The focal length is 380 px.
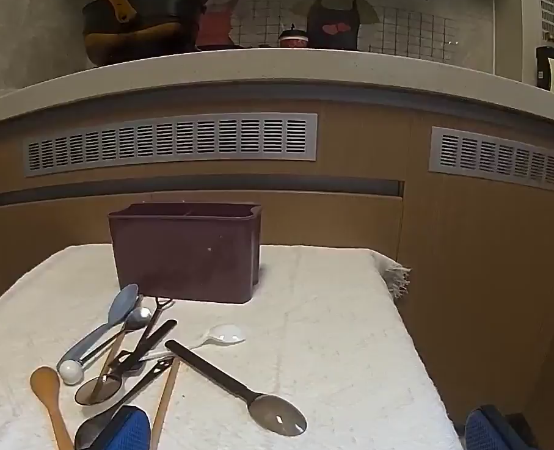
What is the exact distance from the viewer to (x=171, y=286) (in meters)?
0.44

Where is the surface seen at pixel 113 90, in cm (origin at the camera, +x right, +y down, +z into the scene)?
(-28.5, -24.7, 59.0)

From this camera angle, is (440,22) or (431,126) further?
(440,22)

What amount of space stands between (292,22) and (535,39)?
2.436ft

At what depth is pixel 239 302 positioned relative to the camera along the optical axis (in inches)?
17.20

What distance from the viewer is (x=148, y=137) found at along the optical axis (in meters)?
0.63

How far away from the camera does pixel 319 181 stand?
0.63 m

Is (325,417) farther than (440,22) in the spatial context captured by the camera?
No

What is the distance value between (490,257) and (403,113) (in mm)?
315

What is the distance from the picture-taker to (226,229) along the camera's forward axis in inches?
16.37

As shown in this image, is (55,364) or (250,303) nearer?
(55,364)

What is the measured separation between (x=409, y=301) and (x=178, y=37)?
2.597ft

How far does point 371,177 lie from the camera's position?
2.034 ft

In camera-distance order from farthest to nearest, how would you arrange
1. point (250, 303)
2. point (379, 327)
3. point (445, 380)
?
point (445, 380)
point (250, 303)
point (379, 327)

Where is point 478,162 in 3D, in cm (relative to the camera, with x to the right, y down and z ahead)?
(34.9, -12.5, 59.3)

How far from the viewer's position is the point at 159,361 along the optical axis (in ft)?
1.05

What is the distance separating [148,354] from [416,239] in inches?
19.39

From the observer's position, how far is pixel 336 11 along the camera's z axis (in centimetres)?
105.7

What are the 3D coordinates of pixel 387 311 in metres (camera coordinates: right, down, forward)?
(0.130, 0.100, 0.419)

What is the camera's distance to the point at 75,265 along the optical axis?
1.838 ft

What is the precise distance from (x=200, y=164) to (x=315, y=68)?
24.9cm

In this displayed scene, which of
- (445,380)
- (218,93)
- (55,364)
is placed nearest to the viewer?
(55,364)

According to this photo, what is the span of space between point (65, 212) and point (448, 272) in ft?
2.48
